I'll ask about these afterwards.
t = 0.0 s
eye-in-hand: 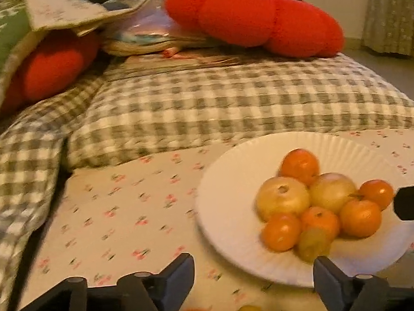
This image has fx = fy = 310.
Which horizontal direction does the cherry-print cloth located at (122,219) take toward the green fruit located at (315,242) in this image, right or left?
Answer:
right
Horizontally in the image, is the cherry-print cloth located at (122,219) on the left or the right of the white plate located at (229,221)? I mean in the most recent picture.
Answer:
left
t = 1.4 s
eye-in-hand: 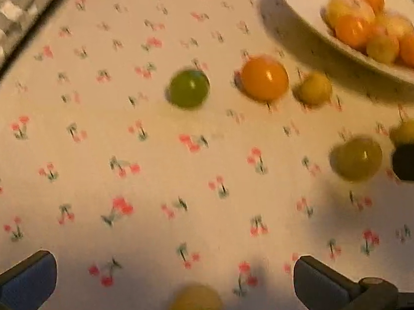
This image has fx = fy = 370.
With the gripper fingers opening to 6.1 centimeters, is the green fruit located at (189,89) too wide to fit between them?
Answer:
no
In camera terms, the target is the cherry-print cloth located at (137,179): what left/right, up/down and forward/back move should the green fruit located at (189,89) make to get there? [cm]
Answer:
3.1 centimeters left; 5.8 centimeters down; 2.4 centimeters back
